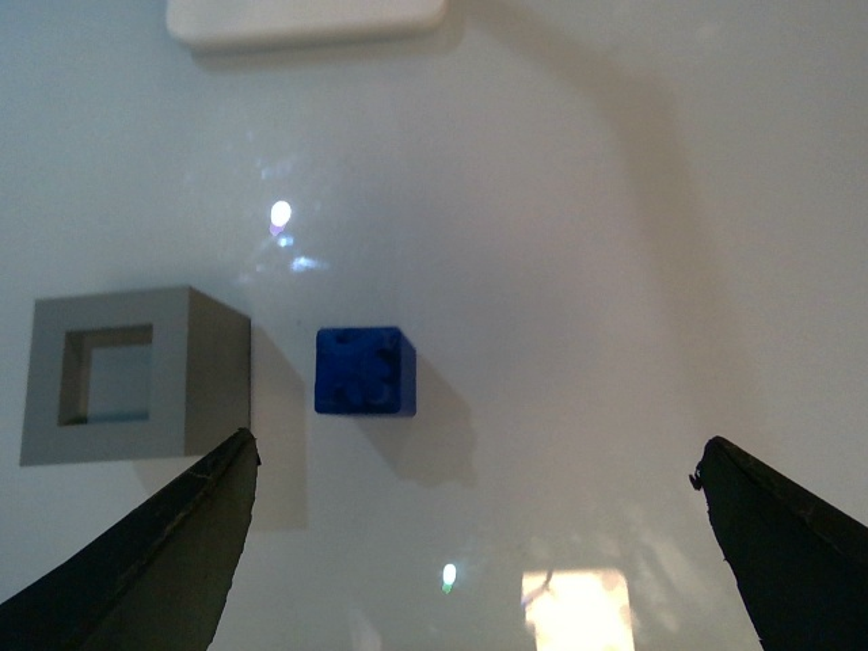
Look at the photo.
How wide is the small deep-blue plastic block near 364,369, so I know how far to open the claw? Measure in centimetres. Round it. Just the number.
4
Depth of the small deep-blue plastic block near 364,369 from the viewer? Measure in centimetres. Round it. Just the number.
28
